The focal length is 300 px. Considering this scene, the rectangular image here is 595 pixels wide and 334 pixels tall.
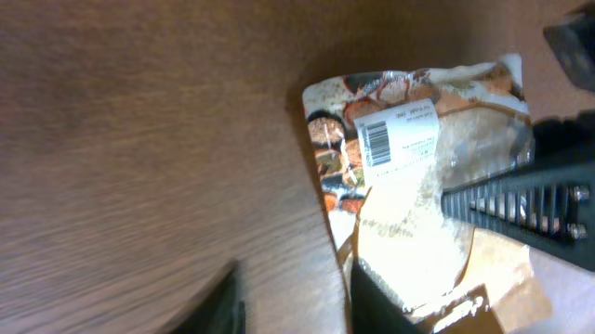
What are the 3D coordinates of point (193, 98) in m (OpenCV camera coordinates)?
(-0.050, -0.033, 0.144)

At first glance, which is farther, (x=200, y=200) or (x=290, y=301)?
(x=290, y=301)

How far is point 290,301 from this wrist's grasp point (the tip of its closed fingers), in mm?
106

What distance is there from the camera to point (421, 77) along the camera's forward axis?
6.90 inches

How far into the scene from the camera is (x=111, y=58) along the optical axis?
0.416 feet

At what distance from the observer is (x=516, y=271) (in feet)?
0.802

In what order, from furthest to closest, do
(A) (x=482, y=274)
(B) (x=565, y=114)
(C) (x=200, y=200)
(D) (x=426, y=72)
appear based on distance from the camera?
(B) (x=565, y=114)
(A) (x=482, y=274)
(D) (x=426, y=72)
(C) (x=200, y=200)

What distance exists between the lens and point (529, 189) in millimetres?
162

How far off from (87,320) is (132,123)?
9.6 centimetres

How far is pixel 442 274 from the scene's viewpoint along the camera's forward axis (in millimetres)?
214

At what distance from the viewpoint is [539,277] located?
0.322m

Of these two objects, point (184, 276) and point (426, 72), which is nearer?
point (184, 276)

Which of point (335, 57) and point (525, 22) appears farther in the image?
point (525, 22)

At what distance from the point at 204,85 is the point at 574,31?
19.7cm

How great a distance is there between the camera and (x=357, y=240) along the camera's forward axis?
0.617ft

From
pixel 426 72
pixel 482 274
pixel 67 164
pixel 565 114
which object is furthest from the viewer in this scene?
pixel 565 114

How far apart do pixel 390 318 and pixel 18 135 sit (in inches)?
5.86

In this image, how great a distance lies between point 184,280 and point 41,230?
0.067 m

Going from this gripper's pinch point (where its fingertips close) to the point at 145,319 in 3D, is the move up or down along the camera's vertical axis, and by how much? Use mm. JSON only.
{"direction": "down", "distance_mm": 44}

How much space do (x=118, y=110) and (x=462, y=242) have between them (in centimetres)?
22.5

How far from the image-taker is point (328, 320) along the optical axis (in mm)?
205

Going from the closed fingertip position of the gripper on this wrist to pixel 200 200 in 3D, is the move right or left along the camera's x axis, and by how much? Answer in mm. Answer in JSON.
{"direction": "left", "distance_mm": 49}

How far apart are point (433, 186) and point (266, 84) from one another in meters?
0.123

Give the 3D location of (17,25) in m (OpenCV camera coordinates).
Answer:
(-0.106, -0.054, 0.113)

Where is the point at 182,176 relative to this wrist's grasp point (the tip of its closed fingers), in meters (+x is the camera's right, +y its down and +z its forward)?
(-0.056, -0.029, 0.053)

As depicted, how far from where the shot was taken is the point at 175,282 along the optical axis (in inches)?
6.12

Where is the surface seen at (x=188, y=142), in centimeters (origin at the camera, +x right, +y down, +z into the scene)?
(-5.4, -1.2, 14.6)
